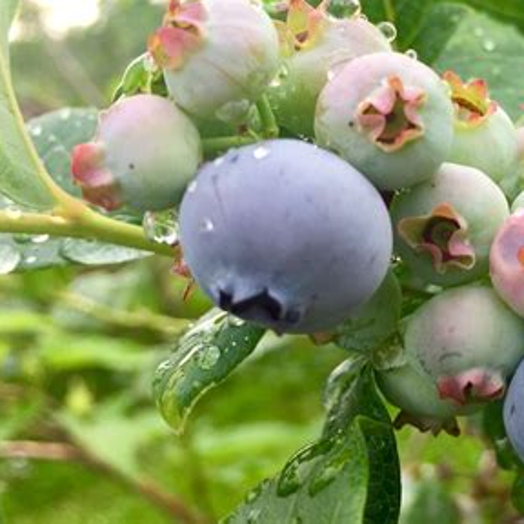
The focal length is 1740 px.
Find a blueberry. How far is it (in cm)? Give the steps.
Pixel: (286, 235)
Endpoints: (182, 202), (386, 270)
Apparent span = sqrt((386 - 182)^2 + (270 - 202)^2) = 215 px
Real span: about 1.5 cm
Distance from the camera = focal length * real span / apparent span = 1740 * 1.5 / 215 = 12.1 cm
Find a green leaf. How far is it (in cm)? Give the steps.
Pixel: (201, 362)
Endpoints: (161, 412), (241, 321)
Apparent span = sqrt((241 - 161)^2 + (412 - 321)^2) = 121 px
Real span: about 1.1 cm
Distance from the camera = focal length * real span / apparent span = 1740 * 1.1 / 121 = 15.8 cm
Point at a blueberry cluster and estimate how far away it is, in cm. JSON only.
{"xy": [439, 226], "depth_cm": 13.6}
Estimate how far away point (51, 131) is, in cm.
18.6
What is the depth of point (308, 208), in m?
0.123
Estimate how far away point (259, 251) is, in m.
0.123
